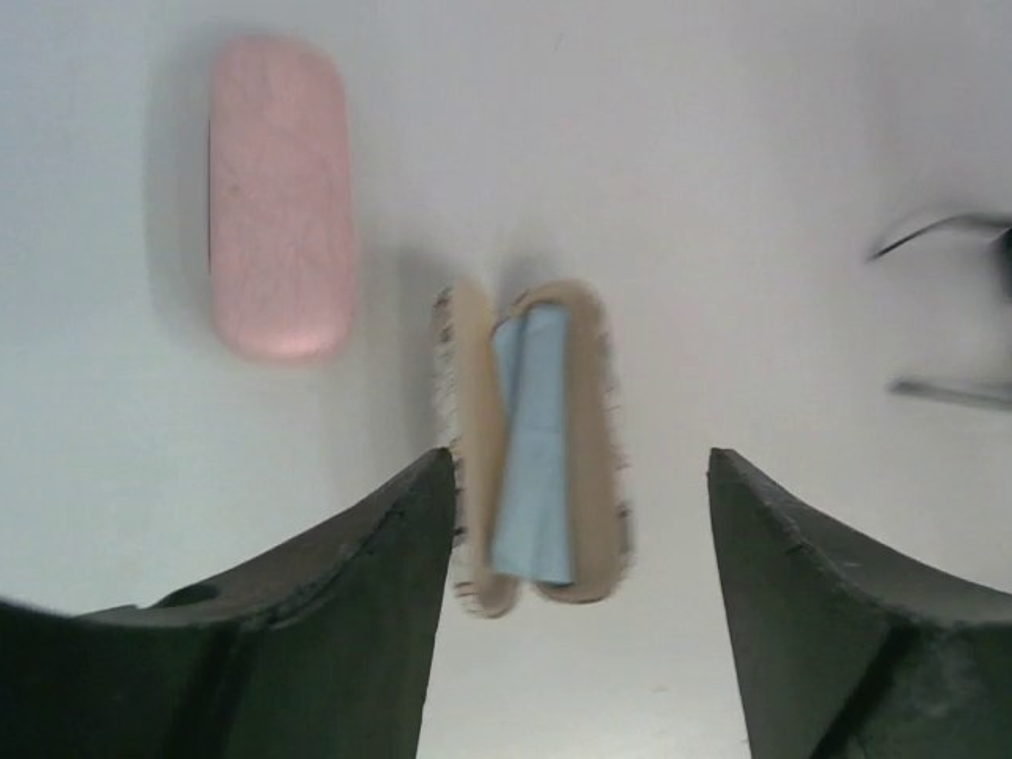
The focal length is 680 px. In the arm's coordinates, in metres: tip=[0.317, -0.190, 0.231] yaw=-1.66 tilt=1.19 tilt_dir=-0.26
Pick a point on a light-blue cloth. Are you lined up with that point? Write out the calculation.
Light-blue cloth: at (532, 541)
Spot straight below the gripper: (418, 525)
Error right in the picture ≈ 0.053 m
Error up in the picture ≈ -0.008 m
Picture right, in the arm's axes = (cos(yaw), sin(yaw)) = (cos(-1.66), sin(-1.66)) = (-0.089, -0.996)
Picture up, in the arm's axes = (-sin(yaw), cos(yaw)) = (0.996, -0.089)
Move = error right · picture right + error up · picture up = 0.053 · (-0.089, -0.996) + (-0.008) · (0.996, -0.089) = (-0.013, -0.052) m
Goal = tip + move = (0.317, -0.190) + (-0.013, -0.052) = (0.304, -0.242) m
Distance to move = √((-0.013)² + (-0.052)²) = 0.054 m
Lined up (within 0.02 m)? 0.054 ≥ 0.02, so no
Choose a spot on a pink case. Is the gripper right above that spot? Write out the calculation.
Pink case: at (280, 174)
Spot straight below the gripper: (418, 525)
Error right in the picture ≈ -0.079 m
Error up in the picture ≈ 0.152 m
Picture right, in the arm's axes = (cos(yaw), sin(yaw)) = (cos(-1.66), sin(-1.66)) = (-0.089, -0.996)
Picture up, in the arm's axes = (-sin(yaw), cos(yaw)) = (0.996, -0.089)
Move = error right · picture right + error up · picture up = -0.079 · (-0.089, -0.996) + 0.152 · (0.996, -0.089) = (0.158, 0.065) m
Goal = tip + move = (0.317, -0.190) + (0.158, 0.065) = (0.475, -0.125) m
Distance to move = √(0.158² + 0.065²) = 0.171 m
Lined up (within 0.02 m)? 0.171 ≥ 0.02, so no
